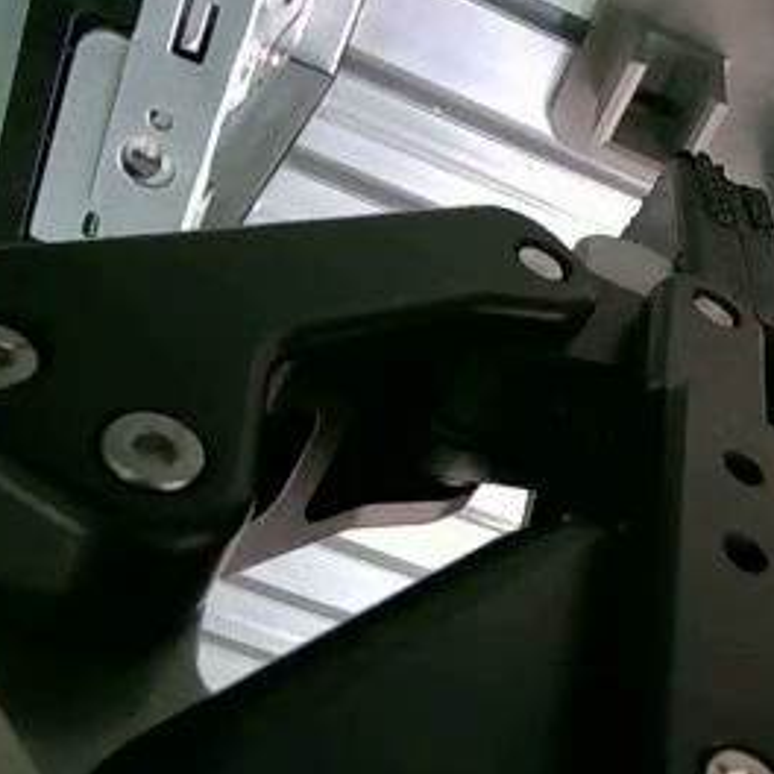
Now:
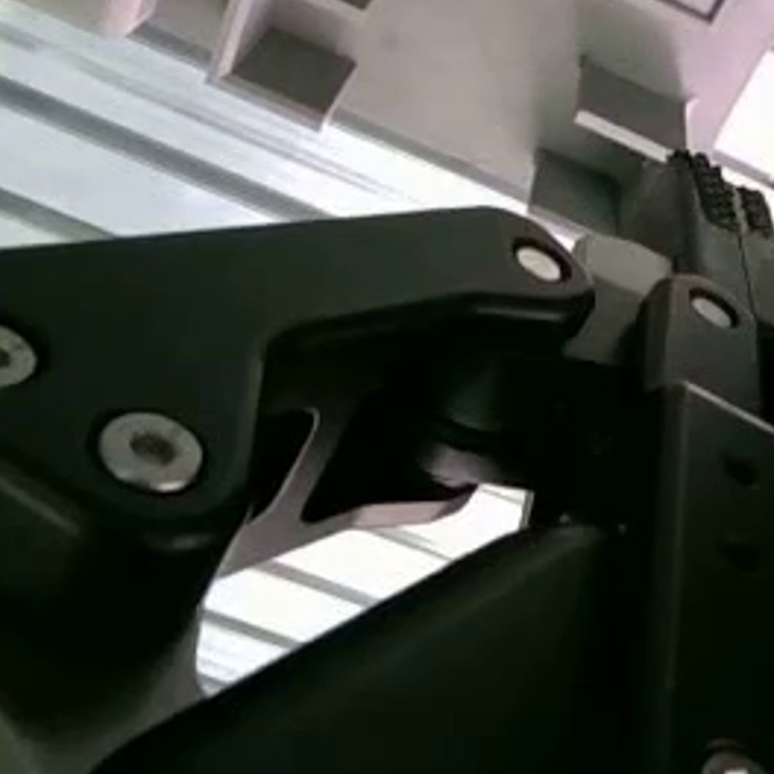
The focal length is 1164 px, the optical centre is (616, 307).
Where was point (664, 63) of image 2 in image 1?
out of view
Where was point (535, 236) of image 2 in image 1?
on the gripper
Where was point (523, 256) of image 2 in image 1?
on the gripper
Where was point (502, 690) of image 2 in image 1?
on the gripper
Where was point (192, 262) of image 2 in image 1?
on the gripper
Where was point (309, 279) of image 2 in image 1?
on the gripper
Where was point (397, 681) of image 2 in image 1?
on the gripper
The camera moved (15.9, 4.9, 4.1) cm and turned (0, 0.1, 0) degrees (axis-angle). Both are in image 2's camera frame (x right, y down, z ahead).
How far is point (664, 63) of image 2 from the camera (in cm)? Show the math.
Same point in image 1: out of view, so can't triangulate
Depth: about 34.5 cm
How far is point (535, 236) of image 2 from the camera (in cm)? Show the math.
Same point in image 1: it moves with the camera, so can't triangulate
Depth: about 12.1 cm
